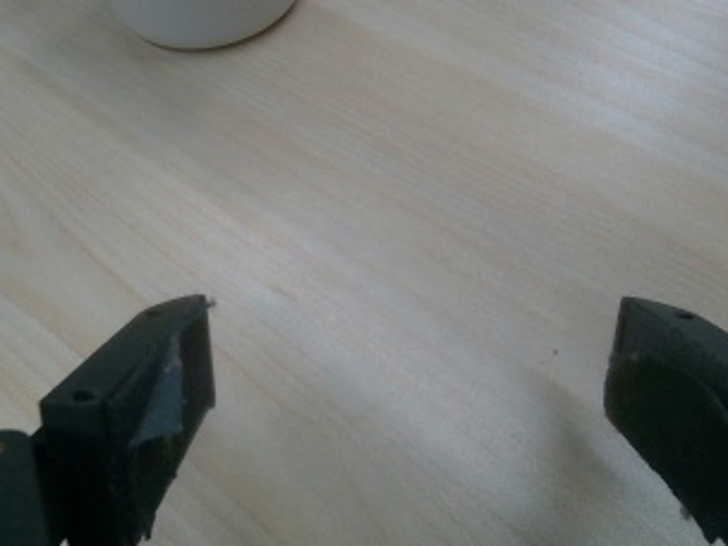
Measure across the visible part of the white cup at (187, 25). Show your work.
True span ≈ 5.1 cm
Endpoints: (125, 25), (269, 25)
Span in the image = 269 - 125 = 144 px
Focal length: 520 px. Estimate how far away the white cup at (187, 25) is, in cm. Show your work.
Distance from the camera = focal length * true span / span in the image = 520 * 5.1 / 144 = 18.4 cm
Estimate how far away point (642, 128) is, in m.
0.155
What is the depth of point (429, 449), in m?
0.115
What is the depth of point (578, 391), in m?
0.120
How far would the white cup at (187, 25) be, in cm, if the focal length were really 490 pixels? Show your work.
Distance from the camera = focal length * true span / span in the image = 490 * 5.1 / 144 = 17.4 cm
